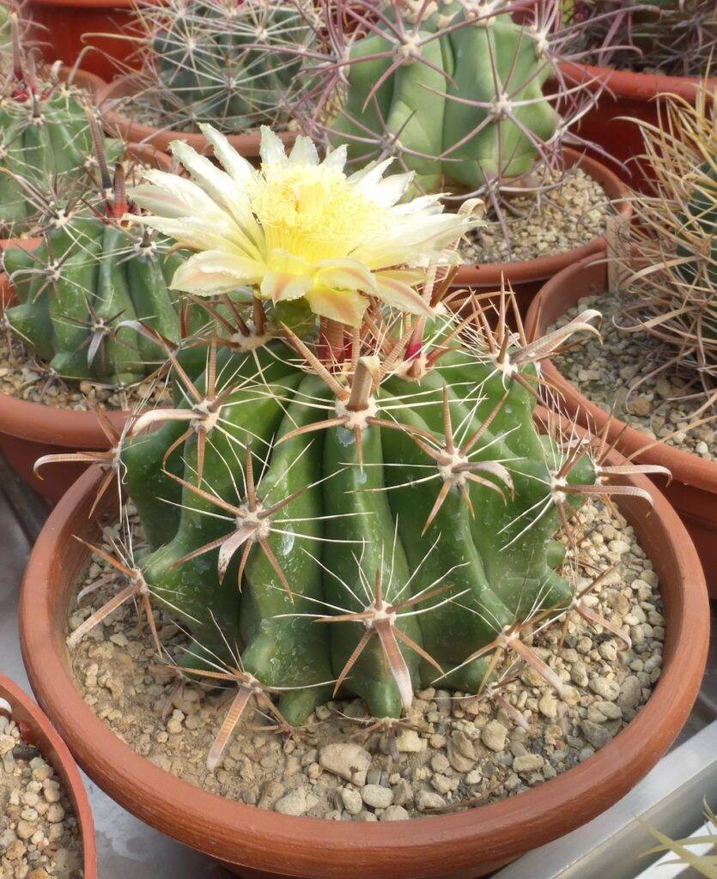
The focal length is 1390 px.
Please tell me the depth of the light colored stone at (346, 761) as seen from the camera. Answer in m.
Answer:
0.312
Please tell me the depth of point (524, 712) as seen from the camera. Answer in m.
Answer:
0.323
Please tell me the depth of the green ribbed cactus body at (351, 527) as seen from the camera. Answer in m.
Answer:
0.288
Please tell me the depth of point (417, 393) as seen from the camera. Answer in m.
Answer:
0.295
